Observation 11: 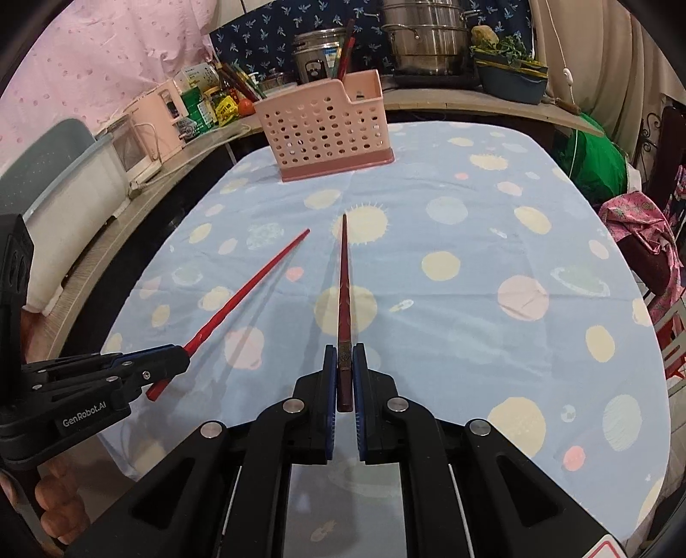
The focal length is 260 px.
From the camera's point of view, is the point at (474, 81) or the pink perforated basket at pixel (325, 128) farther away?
the point at (474, 81)
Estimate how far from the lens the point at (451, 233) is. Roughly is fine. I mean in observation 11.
approx. 10 inches
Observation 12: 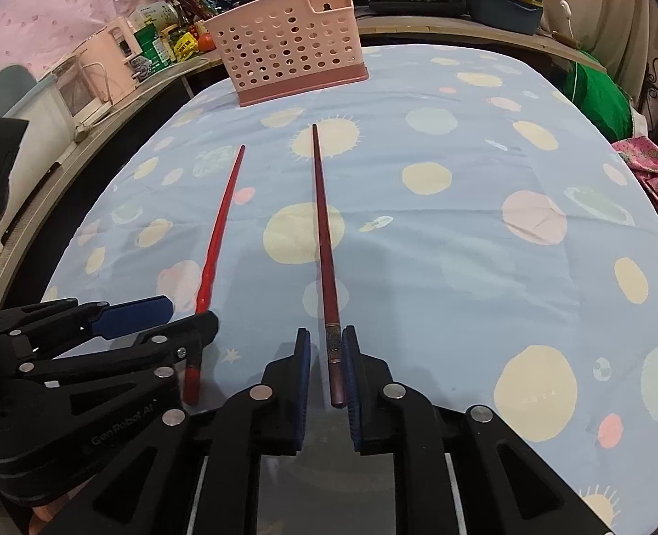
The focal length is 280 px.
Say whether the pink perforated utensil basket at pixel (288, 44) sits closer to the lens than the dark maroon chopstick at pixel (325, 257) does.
no
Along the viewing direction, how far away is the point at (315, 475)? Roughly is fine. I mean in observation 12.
approx. 4 inches
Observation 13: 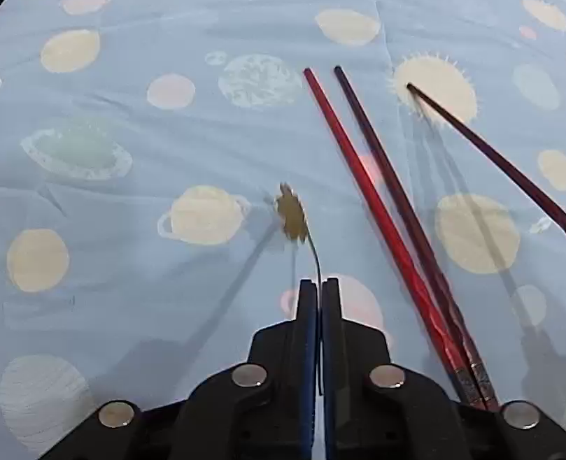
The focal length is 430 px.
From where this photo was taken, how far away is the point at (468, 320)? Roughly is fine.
approx. 8 inches
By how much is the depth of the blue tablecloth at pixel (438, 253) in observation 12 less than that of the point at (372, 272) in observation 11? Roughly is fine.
4 inches
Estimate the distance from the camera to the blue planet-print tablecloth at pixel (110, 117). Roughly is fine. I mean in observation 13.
approx. 9 inches
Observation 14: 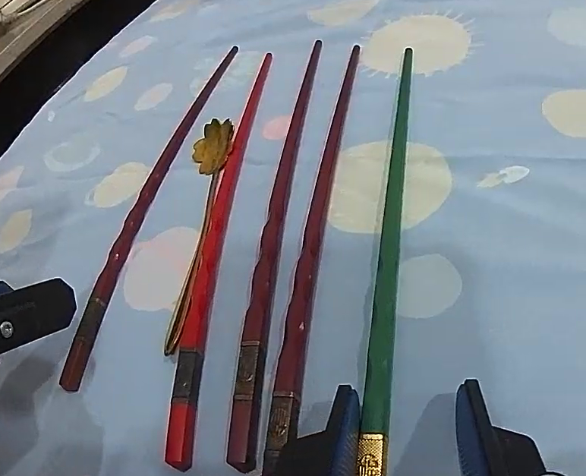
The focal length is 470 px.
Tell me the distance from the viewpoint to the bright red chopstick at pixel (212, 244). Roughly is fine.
approx. 7 inches
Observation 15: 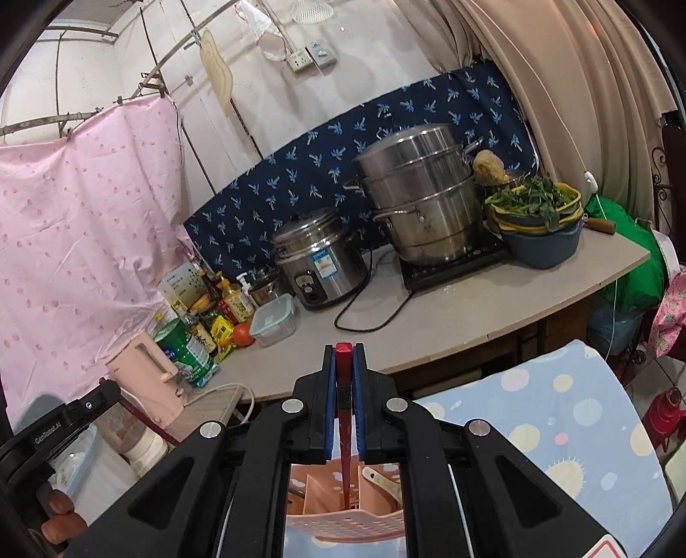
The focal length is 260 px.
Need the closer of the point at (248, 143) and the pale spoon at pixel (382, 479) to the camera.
the pale spoon at pixel (382, 479)
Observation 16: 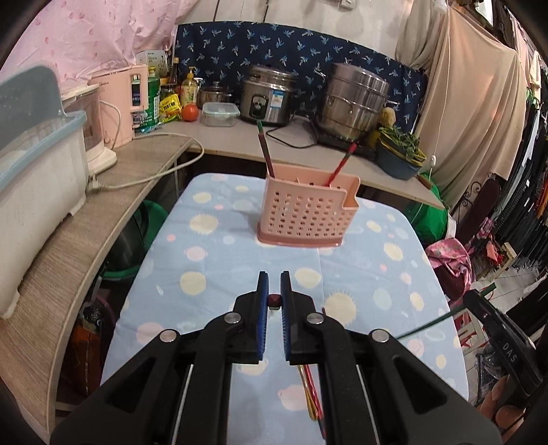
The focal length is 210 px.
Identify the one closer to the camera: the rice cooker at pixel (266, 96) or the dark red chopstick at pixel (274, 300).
the dark red chopstick
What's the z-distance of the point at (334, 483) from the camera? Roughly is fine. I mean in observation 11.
approx. 5 inches
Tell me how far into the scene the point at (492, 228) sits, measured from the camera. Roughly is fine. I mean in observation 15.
approx. 25 inches
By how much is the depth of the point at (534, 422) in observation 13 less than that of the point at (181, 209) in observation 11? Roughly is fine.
21 inches
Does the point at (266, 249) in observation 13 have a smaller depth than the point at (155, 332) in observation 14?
no
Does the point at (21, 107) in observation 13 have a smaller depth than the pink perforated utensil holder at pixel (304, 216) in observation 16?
yes
